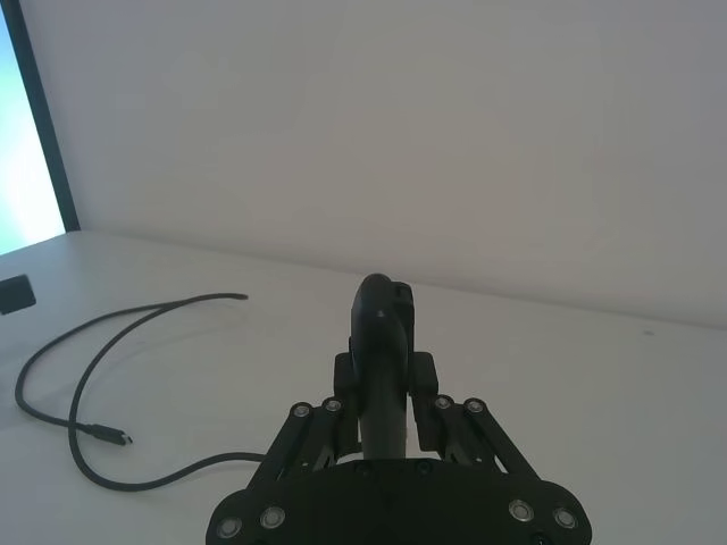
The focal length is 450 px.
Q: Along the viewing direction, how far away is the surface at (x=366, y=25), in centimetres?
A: 52.4 cm
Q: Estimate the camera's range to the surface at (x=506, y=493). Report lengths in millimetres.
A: 103 mm
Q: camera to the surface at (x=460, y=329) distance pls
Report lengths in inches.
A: 20.2 in
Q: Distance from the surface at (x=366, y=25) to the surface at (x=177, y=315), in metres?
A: 0.408 m
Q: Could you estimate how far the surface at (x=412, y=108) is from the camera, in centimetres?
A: 55.0 cm
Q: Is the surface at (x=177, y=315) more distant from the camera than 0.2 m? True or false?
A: true
